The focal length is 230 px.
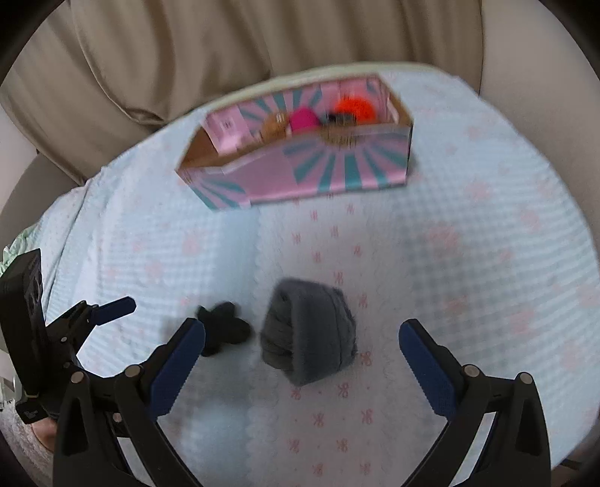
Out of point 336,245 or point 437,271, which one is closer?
point 437,271

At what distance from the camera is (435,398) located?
2.50 inches

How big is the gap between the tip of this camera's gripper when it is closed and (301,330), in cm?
2.9

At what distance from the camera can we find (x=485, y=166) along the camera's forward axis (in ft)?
0.76

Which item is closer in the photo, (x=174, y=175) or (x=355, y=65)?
(x=174, y=175)

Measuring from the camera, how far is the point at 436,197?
235mm

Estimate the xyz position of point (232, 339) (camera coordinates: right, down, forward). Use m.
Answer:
(-0.069, 0.086, 0.216)

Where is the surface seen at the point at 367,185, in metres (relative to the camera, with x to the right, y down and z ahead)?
(0.080, -0.083, 0.259)

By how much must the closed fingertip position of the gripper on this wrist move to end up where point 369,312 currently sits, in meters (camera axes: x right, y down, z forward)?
(0.063, 0.018, 0.075)

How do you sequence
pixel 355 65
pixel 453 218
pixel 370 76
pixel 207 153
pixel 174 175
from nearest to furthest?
1. pixel 453 218
2. pixel 370 76
3. pixel 207 153
4. pixel 174 175
5. pixel 355 65

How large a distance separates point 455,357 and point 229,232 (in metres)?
0.30

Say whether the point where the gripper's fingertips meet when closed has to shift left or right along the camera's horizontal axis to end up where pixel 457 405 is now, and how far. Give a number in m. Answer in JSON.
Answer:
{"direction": "right", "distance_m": 0.050}

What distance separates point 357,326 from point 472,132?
1.193ft

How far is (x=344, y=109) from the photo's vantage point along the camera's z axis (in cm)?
27.9

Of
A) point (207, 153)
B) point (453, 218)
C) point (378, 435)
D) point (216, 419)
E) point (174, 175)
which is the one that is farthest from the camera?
point (174, 175)

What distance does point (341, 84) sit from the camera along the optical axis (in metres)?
0.27

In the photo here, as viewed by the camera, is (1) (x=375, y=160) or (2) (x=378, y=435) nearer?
(2) (x=378, y=435)

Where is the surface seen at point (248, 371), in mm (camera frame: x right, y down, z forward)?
(-51, 116, 205)

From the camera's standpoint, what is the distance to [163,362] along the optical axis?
2.69 inches

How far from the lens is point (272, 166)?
242 millimetres

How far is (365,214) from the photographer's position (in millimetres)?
252

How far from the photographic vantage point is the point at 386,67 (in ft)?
1.45

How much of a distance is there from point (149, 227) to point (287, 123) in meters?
0.30

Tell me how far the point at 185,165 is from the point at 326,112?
224 mm

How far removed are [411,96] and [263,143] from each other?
0.36 metres

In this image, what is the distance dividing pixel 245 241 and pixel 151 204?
26.7 centimetres

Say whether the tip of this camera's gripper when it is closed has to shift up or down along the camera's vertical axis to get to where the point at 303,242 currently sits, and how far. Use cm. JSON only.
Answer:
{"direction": "up", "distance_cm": 5.0}
